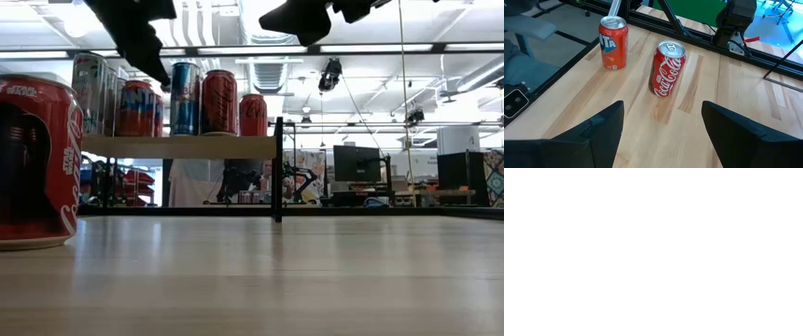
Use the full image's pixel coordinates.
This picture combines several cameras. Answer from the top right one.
[INFO] forward gap from the gripper tips along the gripper's pointing direction to the orange Fanta can located at (612, 42): 0.25 metres.
[INFO] fingers to the Coca-Cola can located at (668, 68) forward along the gripper's axis: 0.19 metres.
[INFO] in-plane offset from the gripper axis to the orange Fanta can located at (612, 42): Left: 0.10 metres, up: 0.02 metres.
[INFO] the Coca-Cola can located at (668, 68) side-to-side offset from the jaws: Right: 0.02 metres.
